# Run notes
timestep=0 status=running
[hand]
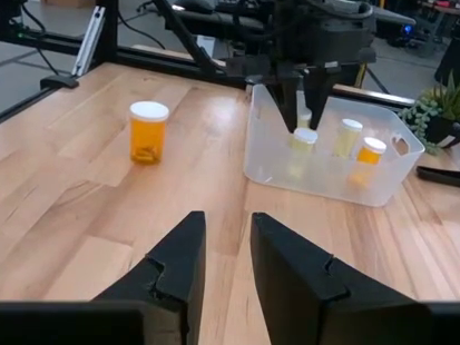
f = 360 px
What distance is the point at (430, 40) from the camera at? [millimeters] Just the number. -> 4369
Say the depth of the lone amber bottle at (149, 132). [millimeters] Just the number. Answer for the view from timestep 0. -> 407
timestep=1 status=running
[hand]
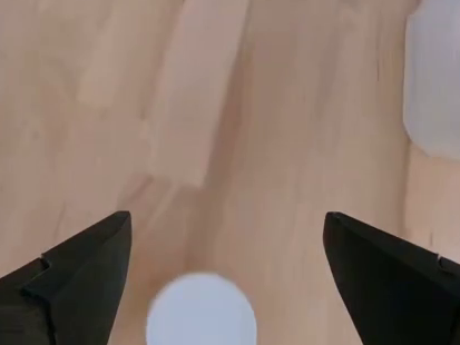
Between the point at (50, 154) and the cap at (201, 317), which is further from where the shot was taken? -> point at (50, 154)
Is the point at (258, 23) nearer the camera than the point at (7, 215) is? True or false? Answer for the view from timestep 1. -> false
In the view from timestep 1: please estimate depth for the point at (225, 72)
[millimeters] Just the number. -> 245
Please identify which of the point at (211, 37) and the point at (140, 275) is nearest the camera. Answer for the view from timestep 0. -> point at (140, 275)
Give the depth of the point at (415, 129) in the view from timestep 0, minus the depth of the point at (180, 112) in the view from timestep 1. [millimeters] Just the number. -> 409
